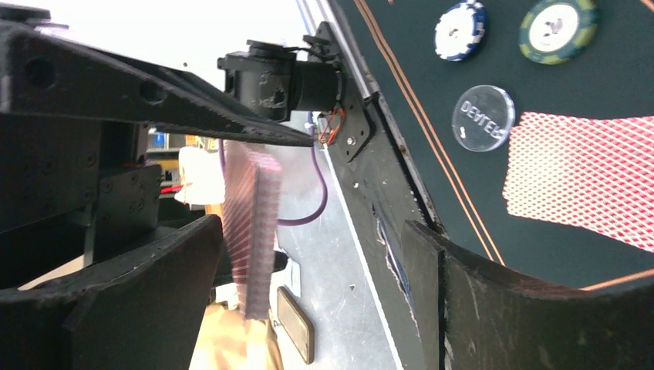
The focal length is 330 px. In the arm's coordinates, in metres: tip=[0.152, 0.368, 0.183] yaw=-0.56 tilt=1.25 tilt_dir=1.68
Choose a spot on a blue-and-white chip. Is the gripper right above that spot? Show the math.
Blue-and-white chip: pixel (462, 22)
Going straight down, the gripper lands at: (310, 223)
Gap right in the picture ≈ -0.042 m (measured parallel to the ground, though from here the point appears right of the landing spot)
Gap up in the picture ≈ 0.135 m
Picture right, in the arm's axes = (cos(yaw), sin(yaw)) = (cos(-0.56), sin(-0.56)) = (0.847, -0.531)
Picture up, in the arm's axes = (-sin(yaw), cos(yaw)) = (0.531, 0.847)
Move = gap right · picture right + gap up · picture up = -0.042 · (0.847, -0.531) + 0.135 · (0.531, 0.847) = (0.036, 0.137) m
Goal = tip + move = (0.152, 0.368) + (0.036, 0.137) = (0.188, 0.505) m
Distance to move = √(0.036² + 0.137²) = 0.142 m
Lined up (within 0.02 m)? 0.142 ≥ 0.02, so no
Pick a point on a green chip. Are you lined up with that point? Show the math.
Green chip: pixel (559, 22)
Going straight down, the gripper lands at: (310, 223)
Gap right in the picture ≈ 0.023 m
Gap up in the picture ≈ 0.111 m
Picture right, in the arm's axes = (cos(yaw), sin(yaw)) = (cos(-0.56), sin(-0.56)) = (0.847, -0.531)
Picture up, in the arm's axes = (-sin(yaw), cos(yaw)) = (0.531, 0.847)
Move = gap right · picture right + gap up · picture up = 0.023 · (0.847, -0.531) + 0.111 · (0.531, 0.847) = (0.078, 0.082) m
Goal = tip + move = (0.152, 0.368) + (0.078, 0.082) = (0.230, 0.450) m
Distance to move = √(0.078² + 0.082²) = 0.113 m
Lined up (within 0.02 m)? 0.113 ≥ 0.02, so no
